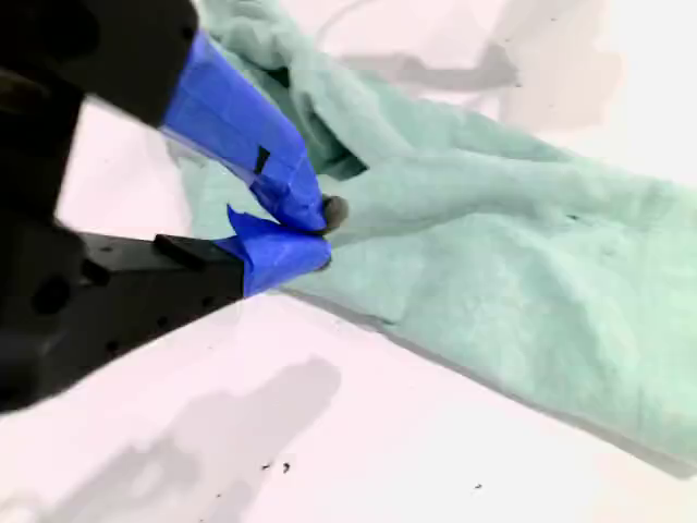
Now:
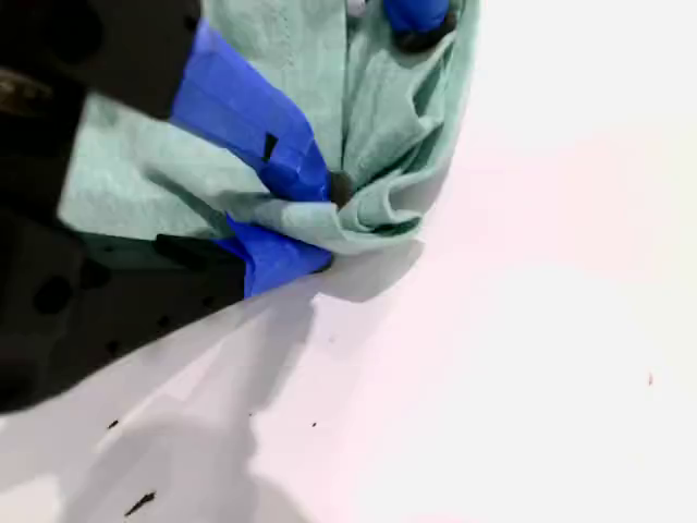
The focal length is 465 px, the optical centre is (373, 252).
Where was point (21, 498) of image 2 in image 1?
[322, 501]
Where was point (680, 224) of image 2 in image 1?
out of view
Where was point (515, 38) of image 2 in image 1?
out of view
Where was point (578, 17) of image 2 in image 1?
out of view
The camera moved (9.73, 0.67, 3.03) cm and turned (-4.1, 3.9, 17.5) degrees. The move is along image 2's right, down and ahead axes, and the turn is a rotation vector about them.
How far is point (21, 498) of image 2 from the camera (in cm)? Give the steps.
In image 1: (322, 501)
Lens distortion: too large to triangulate
Depth by eye ≈ 13.5 cm
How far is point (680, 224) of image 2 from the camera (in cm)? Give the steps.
In image 1: out of view, so can't triangulate
Depth by eye ≈ 13.6 cm
